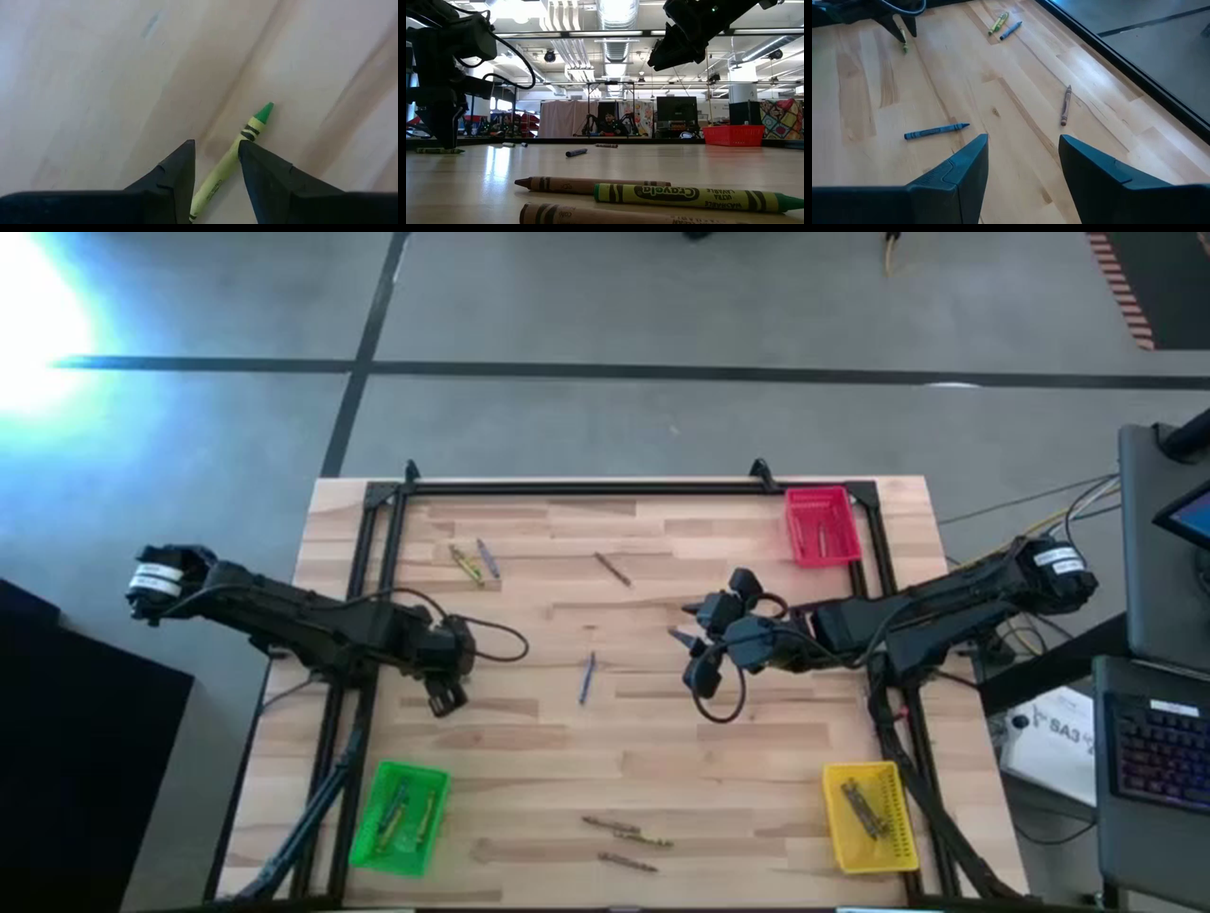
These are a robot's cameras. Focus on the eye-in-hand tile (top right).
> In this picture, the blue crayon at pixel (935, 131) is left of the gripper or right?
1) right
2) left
2
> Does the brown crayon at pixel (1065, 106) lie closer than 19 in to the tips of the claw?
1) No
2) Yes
2
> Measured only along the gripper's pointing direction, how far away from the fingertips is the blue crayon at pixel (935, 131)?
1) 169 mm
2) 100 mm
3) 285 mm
1
